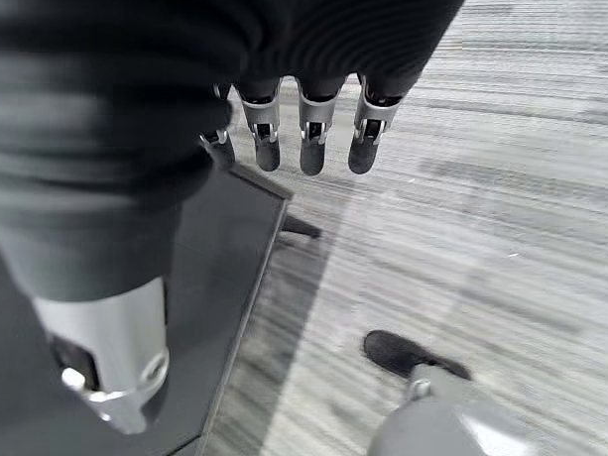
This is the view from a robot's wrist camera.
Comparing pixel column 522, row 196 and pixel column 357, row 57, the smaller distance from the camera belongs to pixel column 357, row 57.
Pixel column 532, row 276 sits 0.509 meters from the camera.
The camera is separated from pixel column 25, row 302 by 0.209 meters.
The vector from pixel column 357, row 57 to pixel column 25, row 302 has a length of 0.262 meters.
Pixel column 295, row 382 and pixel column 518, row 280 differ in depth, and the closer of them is pixel column 518, row 280.
